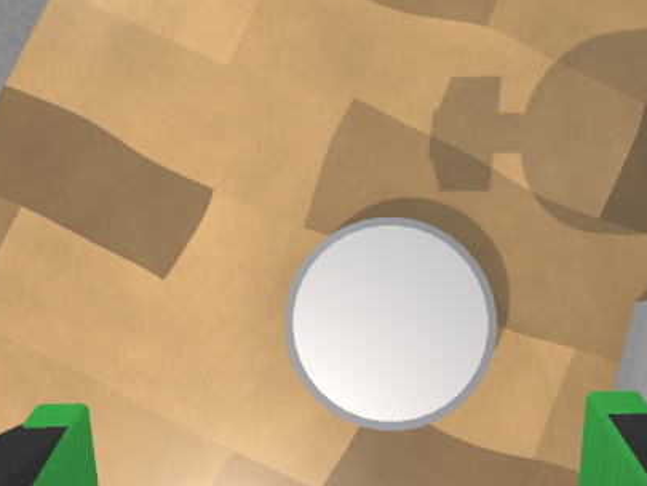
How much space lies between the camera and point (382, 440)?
0.331 metres

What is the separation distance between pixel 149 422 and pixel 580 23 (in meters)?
0.265

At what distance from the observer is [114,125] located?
358mm

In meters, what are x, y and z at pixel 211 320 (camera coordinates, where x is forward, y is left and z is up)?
(0.343, 0.050, -0.035)

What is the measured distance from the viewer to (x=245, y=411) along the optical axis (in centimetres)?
33.7

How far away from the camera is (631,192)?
334 mm

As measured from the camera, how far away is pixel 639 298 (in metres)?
0.329

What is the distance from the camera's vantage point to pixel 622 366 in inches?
12.64

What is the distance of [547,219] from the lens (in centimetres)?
33.6

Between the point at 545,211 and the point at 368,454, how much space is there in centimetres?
13.2

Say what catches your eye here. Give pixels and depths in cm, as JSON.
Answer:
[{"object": "can", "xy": [390, 323], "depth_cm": 30.2}]

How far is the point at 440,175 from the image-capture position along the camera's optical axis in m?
0.342

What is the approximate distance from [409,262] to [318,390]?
6.2cm

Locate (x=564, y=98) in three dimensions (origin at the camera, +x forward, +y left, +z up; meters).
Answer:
(0.342, -0.109, 0.065)
